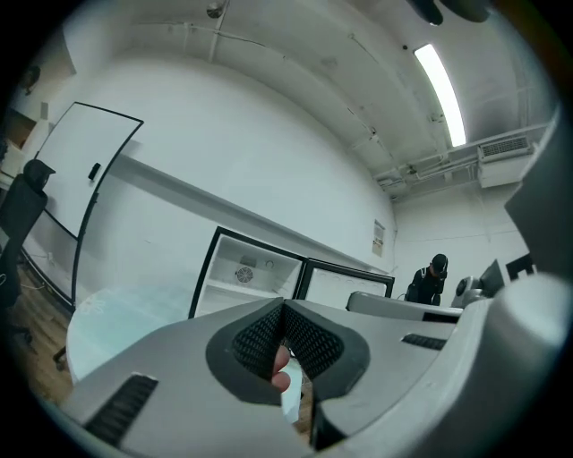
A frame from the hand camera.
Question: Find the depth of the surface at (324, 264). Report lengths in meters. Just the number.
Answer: 0.536

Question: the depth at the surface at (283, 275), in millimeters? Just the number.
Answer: 664

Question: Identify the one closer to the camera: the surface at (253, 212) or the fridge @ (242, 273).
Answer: fridge @ (242, 273)

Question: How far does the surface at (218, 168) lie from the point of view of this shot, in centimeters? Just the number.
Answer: 87.5

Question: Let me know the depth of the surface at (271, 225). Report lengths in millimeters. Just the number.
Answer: 1157

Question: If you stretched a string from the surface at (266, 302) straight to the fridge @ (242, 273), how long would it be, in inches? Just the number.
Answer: 24.1

